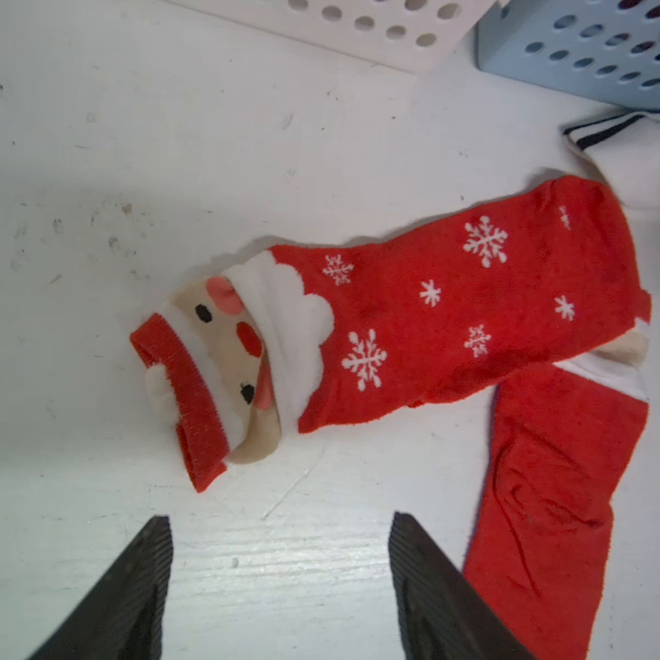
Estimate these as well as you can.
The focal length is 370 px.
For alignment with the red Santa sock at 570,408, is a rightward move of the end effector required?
Yes.
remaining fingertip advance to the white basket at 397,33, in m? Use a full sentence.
The axial distance from the jaws to the white basket at 397,33 is 0.140m.
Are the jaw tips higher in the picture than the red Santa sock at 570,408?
No.
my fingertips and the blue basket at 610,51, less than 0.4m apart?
Yes.
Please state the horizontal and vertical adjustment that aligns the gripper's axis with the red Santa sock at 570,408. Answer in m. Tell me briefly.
Move 0.149m right and 0.035m down.
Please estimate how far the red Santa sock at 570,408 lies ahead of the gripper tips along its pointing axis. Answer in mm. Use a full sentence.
Ignoring sideways offset, the red Santa sock at 570,408 is ahead of the fingertips along the tool axis by 90mm.
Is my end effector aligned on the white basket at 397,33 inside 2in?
No.
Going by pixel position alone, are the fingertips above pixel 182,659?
Yes.
